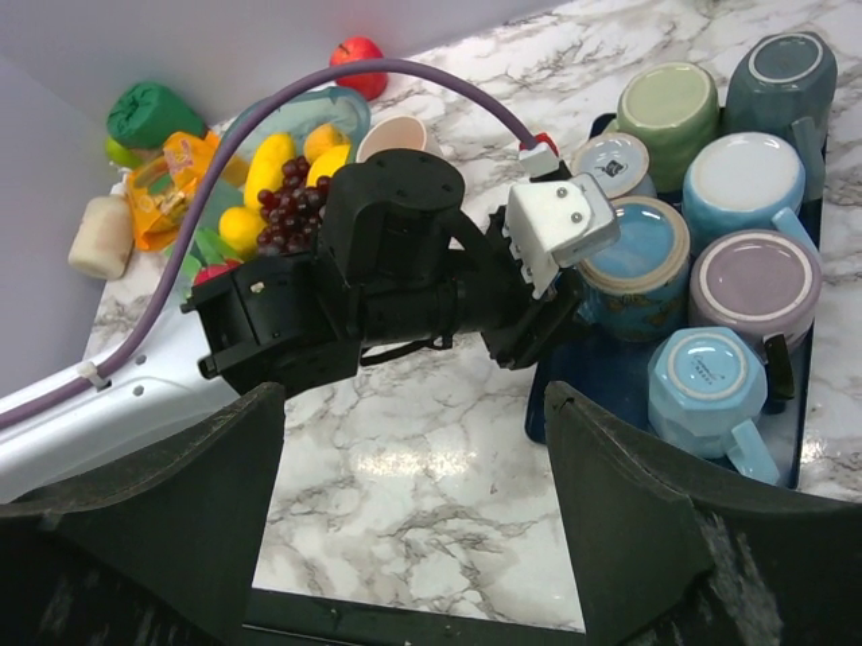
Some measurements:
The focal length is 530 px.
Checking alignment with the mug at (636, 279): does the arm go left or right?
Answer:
right
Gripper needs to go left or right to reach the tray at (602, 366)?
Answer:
right
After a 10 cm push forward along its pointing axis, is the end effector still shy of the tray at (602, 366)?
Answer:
yes
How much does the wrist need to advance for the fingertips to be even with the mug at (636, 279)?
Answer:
19.3 cm
